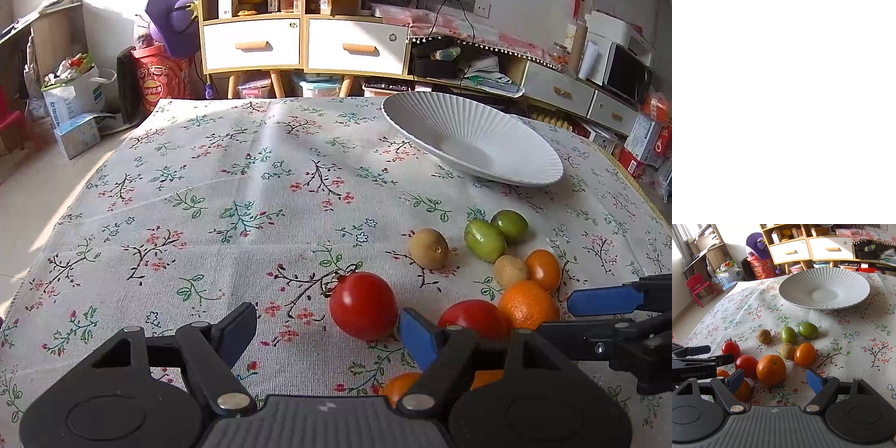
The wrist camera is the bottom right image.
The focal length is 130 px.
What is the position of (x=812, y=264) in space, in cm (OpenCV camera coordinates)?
(29.0, -69.8, 110.1)

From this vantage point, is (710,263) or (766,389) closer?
(766,389)

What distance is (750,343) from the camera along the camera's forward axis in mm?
246

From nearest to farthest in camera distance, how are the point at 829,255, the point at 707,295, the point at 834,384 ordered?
the point at 834,384 < the point at 829,255 < the point at 707,295

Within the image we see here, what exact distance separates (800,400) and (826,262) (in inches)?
46.45

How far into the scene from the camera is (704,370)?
0.402 ft

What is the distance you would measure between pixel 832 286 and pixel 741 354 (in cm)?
26.6

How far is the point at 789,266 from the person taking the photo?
3.797ft

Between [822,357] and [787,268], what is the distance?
120.7cm

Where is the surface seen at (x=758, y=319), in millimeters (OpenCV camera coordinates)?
(-58, -39, 293)

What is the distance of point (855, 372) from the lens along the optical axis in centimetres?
14.6

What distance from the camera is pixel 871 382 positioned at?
0.420 ft

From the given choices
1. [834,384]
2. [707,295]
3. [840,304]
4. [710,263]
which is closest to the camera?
[834,384]

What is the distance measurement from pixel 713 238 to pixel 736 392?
2096mm

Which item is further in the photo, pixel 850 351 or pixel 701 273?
pixel 701 273

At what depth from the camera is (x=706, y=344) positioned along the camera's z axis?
0.963 feet

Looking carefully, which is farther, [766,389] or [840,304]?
[840,304]

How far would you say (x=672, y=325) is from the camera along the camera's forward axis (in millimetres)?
1595

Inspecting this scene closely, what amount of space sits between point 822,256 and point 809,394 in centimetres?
110.9

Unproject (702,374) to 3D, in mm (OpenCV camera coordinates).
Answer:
(-93, 43, 121)

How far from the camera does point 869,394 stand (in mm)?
66

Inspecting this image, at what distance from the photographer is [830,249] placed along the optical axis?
0.818 meters

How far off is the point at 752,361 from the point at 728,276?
155.3 centimetres
